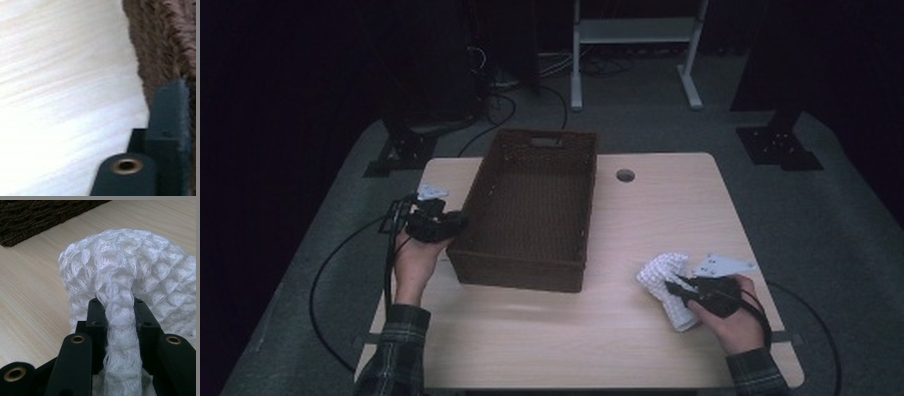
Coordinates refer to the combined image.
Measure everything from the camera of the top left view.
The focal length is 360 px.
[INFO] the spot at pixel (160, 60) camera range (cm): 16.6
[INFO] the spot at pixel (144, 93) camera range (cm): 23.8
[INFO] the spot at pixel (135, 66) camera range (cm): 25.3
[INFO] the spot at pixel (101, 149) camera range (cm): 22.8
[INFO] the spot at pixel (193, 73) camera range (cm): 10.9
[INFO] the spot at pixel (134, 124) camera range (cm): 23.1
